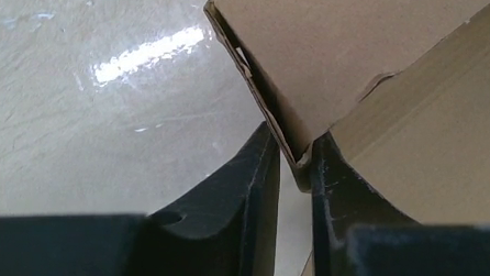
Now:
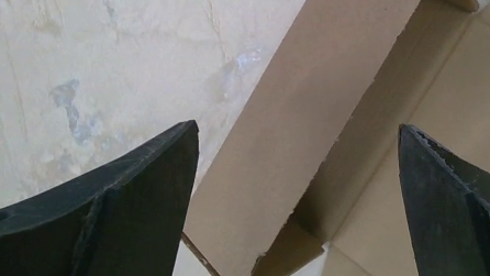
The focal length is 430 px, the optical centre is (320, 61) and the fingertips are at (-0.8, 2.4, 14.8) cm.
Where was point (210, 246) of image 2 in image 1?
[279, 47]
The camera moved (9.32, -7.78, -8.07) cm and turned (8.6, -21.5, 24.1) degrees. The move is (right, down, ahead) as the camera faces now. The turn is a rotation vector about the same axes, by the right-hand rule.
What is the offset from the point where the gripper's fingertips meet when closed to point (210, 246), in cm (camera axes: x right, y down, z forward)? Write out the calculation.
Match in image 1: (279, 47)
Lens distortion: small
Corrected for the turn = (279, 47) rotated by (-8.6, 21.5, -24.1) degrees = (451, 95)
Parallax in x = 451 - 210 = 241 px
Pixels from centre = 451 - 320 = 131 px
Depth = (focal length × move right - pixels from centre × move ahead) / parallax = (430 × 9.32 - 131 × (-8.07)) / 241 = (4007.6 - (-1057.17)) / 241 = 5064.77 / 241 = 21.0 cm
Right of the camera = (x - centre x) × depth / focal length = (210 - 320) × 21.0 / 430 = -5.4 cm
Down from the camera = (y - centre y) × depth / focal length = (246 - 61) × 21.0 / 430 = 9.0 cm
From the fingertips = (right, down, depth) - fingertips = (-5.4, 9.0, 21.0) - (-0.8, 2.4, 14.8) = (-4.6, 6.6, 6.2) cm
If I closed now, would that point be between the fingertips? no
